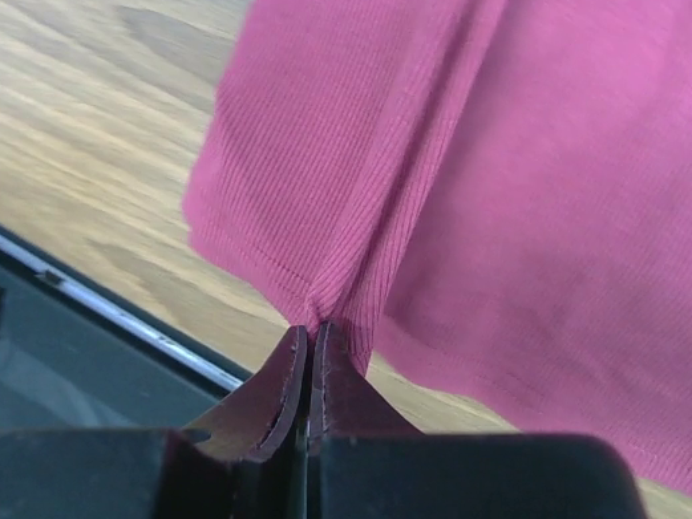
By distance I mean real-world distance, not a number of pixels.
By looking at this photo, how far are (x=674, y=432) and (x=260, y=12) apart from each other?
19.1 centimetres

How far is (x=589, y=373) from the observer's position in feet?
0.566

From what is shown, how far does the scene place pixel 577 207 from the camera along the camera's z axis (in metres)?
0.163

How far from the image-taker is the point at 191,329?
222 mm

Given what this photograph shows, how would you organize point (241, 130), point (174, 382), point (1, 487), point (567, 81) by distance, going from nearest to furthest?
1. point (1, 487)
2. point (567, 81)
3. point (241, 130)
4. point (174, 382)

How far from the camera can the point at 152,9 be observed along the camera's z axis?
186 mm

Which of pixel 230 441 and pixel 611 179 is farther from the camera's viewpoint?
pixel 611 179

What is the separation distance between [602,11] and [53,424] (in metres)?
0.295

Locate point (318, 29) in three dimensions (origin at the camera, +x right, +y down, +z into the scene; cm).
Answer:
(-0.9, -7.3, 16.8)

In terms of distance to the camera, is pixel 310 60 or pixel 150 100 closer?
pixel 310 60

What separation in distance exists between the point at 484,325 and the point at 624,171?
0.065 meters

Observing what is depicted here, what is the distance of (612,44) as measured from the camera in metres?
0.147

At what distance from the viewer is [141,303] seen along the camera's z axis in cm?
22.6

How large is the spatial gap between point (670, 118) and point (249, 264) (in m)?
0.141

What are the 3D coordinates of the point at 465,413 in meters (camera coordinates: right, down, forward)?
(0.044, 0.057, 0.193)

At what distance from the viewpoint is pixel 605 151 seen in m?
0.157

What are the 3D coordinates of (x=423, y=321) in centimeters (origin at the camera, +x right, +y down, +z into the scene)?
(2.7, 2.2, 18.3)

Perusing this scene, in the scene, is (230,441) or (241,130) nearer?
(230,441)

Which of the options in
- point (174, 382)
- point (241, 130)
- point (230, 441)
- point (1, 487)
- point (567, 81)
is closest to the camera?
point (1, 487)

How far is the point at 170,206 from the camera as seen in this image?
207mm

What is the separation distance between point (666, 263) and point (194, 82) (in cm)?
16.7

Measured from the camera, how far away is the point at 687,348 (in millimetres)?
163

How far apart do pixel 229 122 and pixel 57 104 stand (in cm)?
8.3
